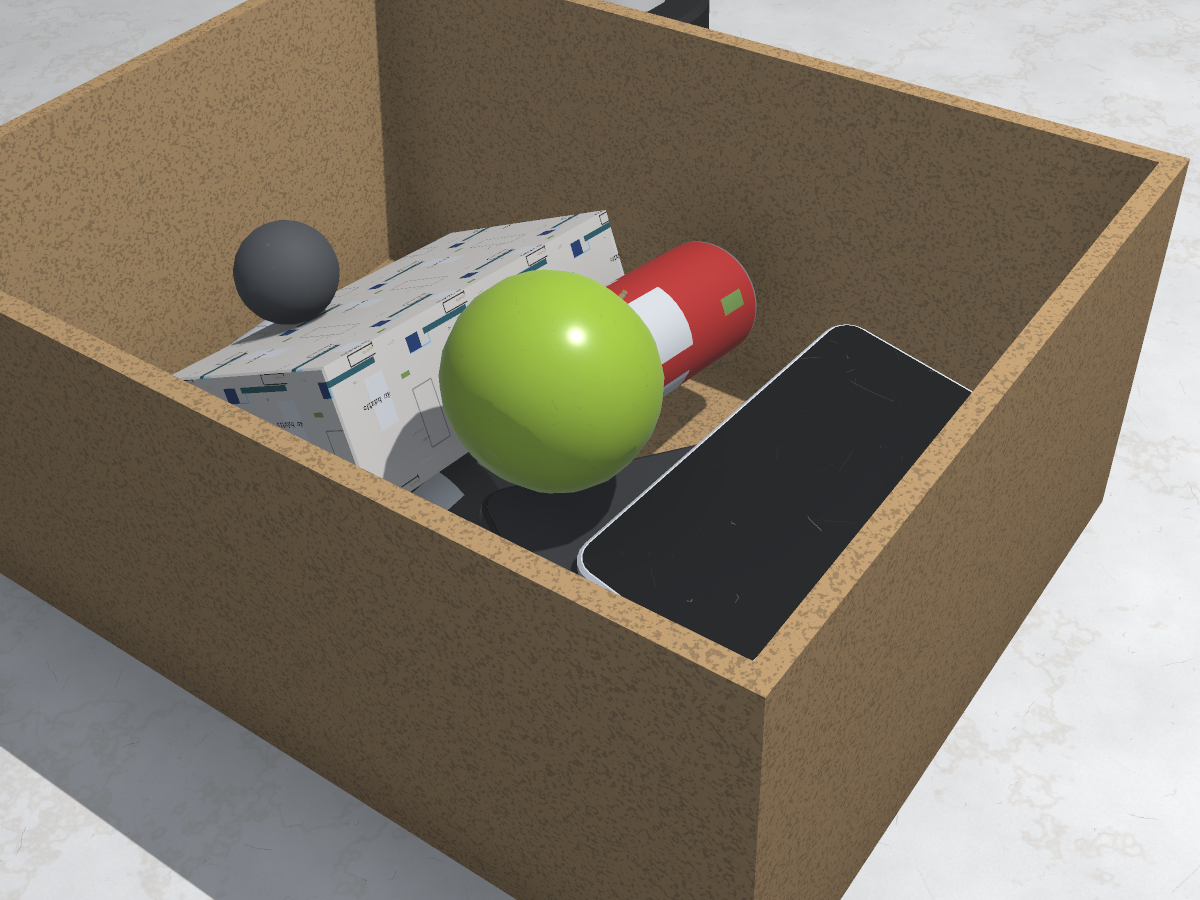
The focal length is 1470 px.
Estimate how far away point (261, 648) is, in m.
0.516
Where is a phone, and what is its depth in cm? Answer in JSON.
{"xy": [775, 490], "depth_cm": 53.1}
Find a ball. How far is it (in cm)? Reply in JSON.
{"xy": [286, 272], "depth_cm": 58.6}
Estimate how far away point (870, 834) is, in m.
0.504
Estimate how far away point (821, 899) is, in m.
0.479
